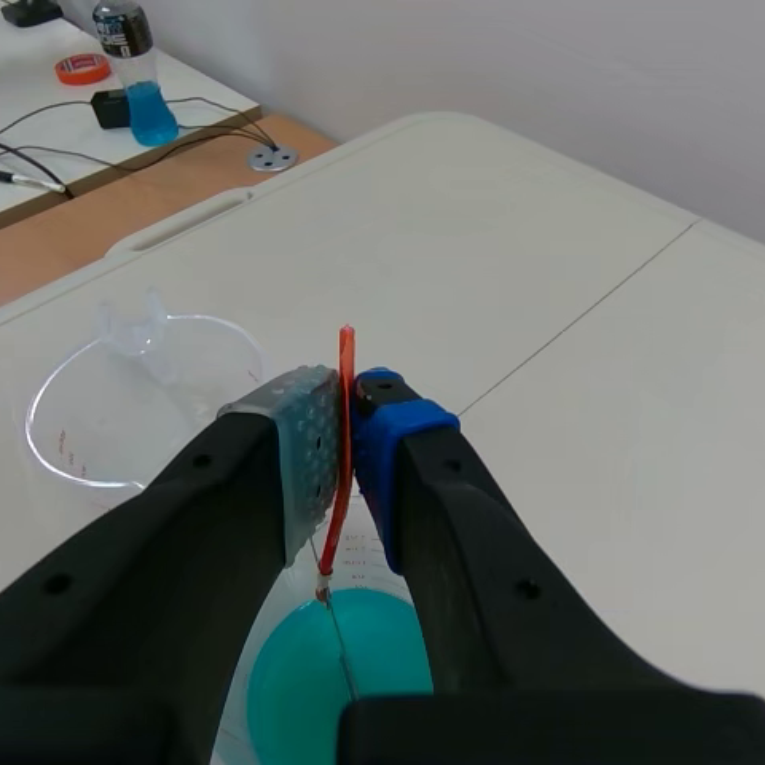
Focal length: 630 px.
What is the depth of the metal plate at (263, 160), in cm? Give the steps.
Real size ≈ 7.5 cm
Opposite edges: (247, 158), (297, 158)
Size in pixels = 297 − 247 = 50 px
Depth = focal length × real size / size in pixels = 630 × 7.5 / 50 = 94.5 cm
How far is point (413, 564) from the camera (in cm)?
9.6
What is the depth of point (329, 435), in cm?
12.2
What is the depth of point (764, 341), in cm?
38.6
